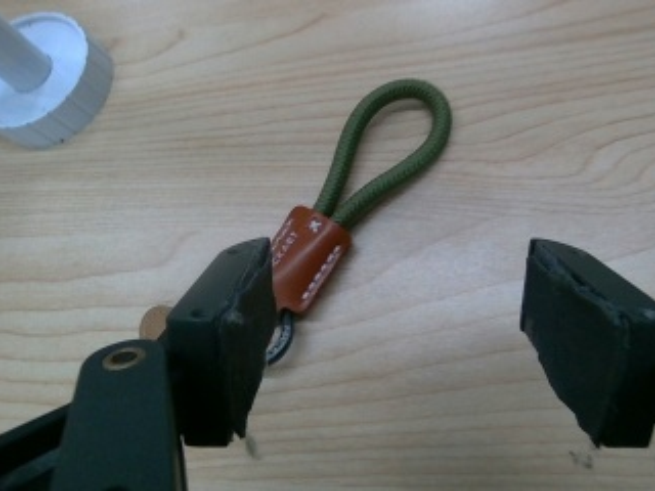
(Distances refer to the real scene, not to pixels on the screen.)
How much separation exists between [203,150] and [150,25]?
76 mm

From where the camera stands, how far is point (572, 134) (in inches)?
5.95

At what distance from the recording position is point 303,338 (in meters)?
0.154

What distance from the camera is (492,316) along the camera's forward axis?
141mm

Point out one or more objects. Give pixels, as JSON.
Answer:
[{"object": "green cord keychain", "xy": [381, 154]}]

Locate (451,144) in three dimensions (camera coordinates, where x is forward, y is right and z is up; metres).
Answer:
(0.161, 0.046, 0.037)

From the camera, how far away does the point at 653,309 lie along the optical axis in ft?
0.209

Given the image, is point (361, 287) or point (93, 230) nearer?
point (361, 287)

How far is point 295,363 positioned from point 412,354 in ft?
0.129

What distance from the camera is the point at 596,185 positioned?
0.144m

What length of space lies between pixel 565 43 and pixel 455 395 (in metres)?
0.136

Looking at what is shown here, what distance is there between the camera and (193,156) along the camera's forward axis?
0.609 feet

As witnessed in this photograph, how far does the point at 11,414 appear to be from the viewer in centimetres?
17.2

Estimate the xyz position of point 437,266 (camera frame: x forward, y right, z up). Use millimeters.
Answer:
(150, 38, -7)

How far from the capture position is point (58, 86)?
7.66 inches

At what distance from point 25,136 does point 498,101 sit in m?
0.195

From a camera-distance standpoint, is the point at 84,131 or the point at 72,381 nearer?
the point at 72,381

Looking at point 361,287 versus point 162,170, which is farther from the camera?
point 162,170
